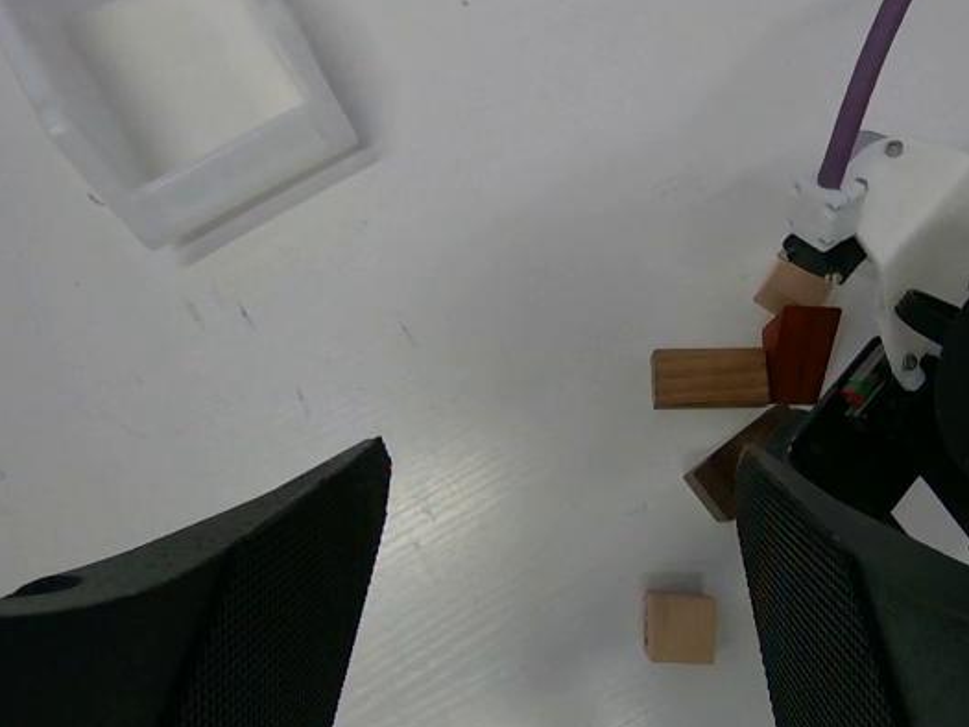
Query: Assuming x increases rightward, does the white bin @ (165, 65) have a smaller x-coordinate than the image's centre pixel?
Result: yes
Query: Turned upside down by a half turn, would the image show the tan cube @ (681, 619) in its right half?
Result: no
